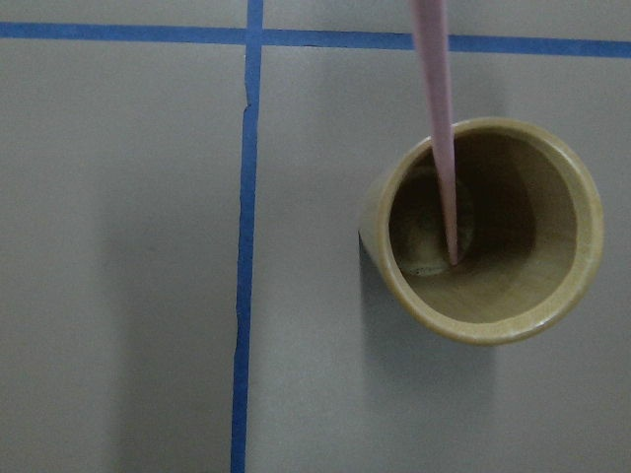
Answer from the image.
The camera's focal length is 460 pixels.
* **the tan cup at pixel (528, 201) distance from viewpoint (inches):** 8.0
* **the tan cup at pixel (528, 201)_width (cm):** 8.2
